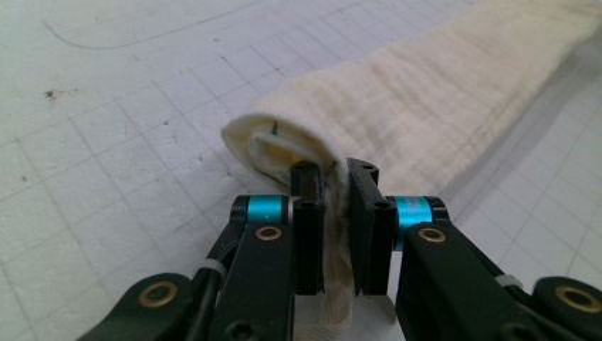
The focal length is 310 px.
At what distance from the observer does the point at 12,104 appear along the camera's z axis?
133 millimetres

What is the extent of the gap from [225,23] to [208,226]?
5.18 inches

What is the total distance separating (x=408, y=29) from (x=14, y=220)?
0.242 m

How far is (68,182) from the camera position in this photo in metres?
0.119

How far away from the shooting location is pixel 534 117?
0.192m

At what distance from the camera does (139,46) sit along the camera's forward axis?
0.541ft

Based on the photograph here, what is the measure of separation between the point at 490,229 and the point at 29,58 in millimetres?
233

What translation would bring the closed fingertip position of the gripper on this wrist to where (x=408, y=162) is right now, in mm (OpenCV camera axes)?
(32, -11, 8)

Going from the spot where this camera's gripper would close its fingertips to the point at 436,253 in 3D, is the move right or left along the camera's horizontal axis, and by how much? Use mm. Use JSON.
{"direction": "right", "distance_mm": 18}

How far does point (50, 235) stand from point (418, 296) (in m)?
0.121

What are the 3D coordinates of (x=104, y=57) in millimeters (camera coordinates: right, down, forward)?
(-101, -58, 156)

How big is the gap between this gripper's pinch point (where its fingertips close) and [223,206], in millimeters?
43

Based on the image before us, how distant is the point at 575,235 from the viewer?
148mm

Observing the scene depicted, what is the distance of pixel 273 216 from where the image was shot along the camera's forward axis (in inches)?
3.17

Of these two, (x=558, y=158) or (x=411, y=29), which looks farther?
(x=411, y=29)

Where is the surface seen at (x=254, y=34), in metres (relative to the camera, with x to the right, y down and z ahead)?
(-0.028, -0.082, 0.187)

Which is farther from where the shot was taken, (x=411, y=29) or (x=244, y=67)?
(x=411, y=29)

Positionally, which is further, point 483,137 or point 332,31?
point 332,31

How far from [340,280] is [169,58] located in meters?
0.142

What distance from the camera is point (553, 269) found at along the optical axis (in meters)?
0.135

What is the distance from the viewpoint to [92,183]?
0.120 meters

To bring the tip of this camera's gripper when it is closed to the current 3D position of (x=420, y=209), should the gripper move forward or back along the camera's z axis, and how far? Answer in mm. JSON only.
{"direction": "back", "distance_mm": 35}

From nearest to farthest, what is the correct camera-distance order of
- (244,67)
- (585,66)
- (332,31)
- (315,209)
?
(315,209) < (244,67) < (332,31) < (585,66)

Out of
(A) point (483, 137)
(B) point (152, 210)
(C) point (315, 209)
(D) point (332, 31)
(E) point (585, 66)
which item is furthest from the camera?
(E) point (585, 66)

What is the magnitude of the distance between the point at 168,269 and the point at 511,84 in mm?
193

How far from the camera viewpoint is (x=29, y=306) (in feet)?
0.315

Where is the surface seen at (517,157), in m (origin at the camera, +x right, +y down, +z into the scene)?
(0.120, -0.008, 0.170)
